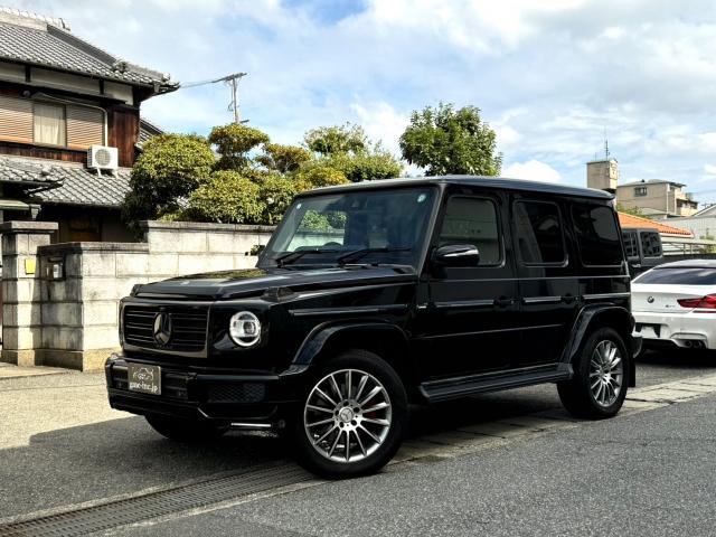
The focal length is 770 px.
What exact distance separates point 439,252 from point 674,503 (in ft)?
6.98

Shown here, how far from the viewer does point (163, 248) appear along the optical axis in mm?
10492

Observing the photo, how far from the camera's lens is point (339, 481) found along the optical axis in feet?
15.5

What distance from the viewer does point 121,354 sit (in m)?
5.43

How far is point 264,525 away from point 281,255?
2.51 m

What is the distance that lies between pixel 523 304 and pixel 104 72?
57.7 feet

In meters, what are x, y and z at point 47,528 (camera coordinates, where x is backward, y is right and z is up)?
(-4.00, -1.60, -1.34)

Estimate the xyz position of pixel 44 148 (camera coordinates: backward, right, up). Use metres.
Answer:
(-19.75, -8.00, 3.07)

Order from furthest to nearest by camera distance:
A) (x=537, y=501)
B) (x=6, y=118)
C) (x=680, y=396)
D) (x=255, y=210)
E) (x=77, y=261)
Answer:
(x=6, y=118)
(x=255, y=210)
(x=77, y=261)
(x=680, y=396)
(x=537, y=501)

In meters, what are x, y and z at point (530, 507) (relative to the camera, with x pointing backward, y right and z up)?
(-4.14, 0.92, -1.28)

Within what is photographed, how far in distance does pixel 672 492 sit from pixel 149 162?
40.8 ft

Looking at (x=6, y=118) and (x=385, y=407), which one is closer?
(x=385, y=407)

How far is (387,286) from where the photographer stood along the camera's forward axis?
5082 millimetres

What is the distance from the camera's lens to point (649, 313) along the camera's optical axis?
10156 mm

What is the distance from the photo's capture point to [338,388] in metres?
4.75

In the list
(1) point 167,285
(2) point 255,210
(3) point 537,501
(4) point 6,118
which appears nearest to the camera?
(3) point 537,501

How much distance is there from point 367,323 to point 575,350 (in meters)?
2.21

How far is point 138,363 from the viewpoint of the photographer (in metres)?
5.02

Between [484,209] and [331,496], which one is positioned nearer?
[331,496]

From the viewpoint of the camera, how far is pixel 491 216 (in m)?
5.90

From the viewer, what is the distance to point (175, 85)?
21609mm

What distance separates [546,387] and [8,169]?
37.8 feet

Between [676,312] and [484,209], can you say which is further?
[676,312]
